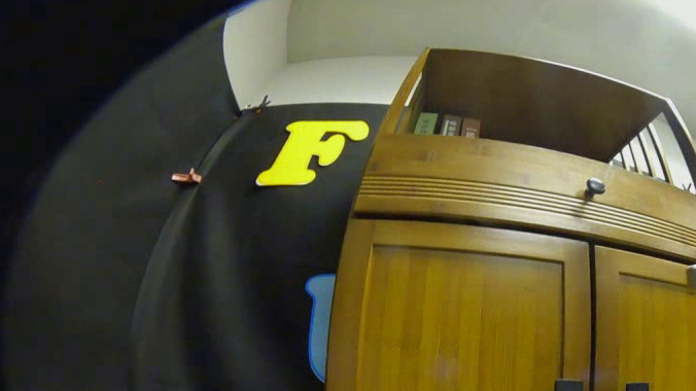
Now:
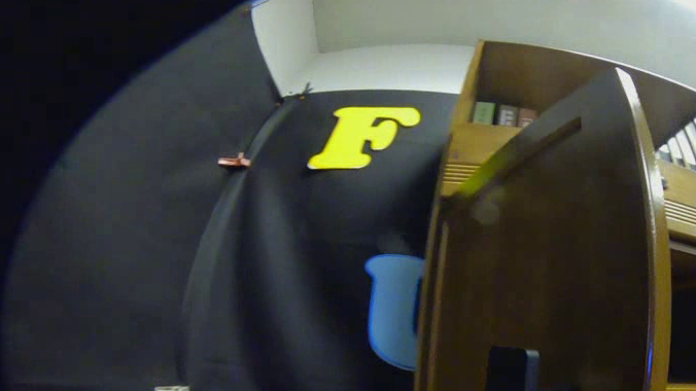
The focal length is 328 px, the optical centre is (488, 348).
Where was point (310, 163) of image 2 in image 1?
[258, 179]
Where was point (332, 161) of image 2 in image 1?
[279, 177]
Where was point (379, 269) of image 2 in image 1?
[318, 289]
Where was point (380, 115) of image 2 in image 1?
[330, 129]
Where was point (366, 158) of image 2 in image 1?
[311, 174]
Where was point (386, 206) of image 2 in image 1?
[327, 223]
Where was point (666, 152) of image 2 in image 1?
[620, 160]
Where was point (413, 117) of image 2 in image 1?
[362, 131]
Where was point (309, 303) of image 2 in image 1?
[249, 323]
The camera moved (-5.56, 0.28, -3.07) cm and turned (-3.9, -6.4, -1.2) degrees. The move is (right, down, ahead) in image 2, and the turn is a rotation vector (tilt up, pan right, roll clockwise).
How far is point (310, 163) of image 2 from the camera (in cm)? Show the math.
Same point in image 1: (258, 179)
Lens distortion: too large to triangulate
Depth by eye: about 70.1 cm
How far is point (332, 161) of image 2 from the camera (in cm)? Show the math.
Same point in image 1: (279, 177)
Lens distortion: too large to triangulate
Depth by eye: about 72.1 cm
